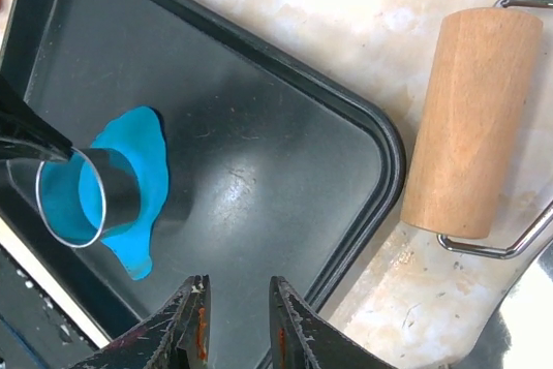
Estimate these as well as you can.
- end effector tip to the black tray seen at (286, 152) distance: 14.2 centimetres.
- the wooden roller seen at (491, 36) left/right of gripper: Right.
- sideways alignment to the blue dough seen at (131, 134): Left by 8.4 centimetres.
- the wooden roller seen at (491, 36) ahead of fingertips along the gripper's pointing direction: 9.2 centimetres.
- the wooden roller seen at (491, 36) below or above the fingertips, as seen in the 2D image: Above.
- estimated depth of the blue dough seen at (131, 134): 33.6 centimetres.
